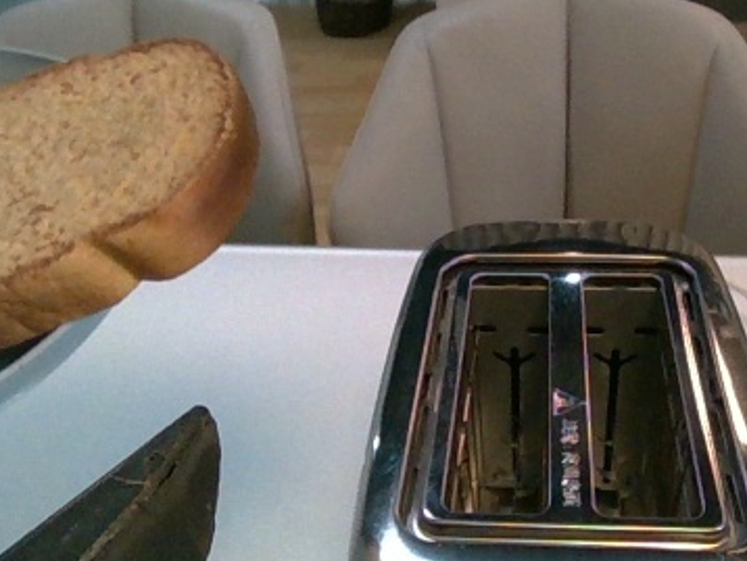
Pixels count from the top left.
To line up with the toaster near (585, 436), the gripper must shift right.
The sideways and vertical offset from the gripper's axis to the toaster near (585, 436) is 1 inch to the right and 5 inches down.
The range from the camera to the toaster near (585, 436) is 12 inches.
